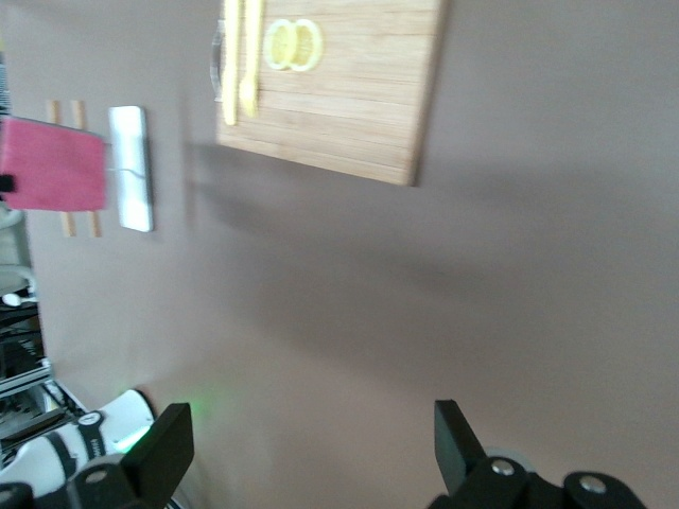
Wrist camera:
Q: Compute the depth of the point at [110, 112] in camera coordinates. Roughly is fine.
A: approx. 0.82 m
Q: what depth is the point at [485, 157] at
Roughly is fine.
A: approx. 0.40 m
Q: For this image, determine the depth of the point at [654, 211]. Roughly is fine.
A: approx. 0.33 m
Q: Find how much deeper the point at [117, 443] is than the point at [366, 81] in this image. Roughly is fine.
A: approx. 0.38 m
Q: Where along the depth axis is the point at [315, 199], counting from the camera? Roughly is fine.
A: approx. 0.54 m
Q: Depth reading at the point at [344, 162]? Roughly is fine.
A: approx. 0.50 m
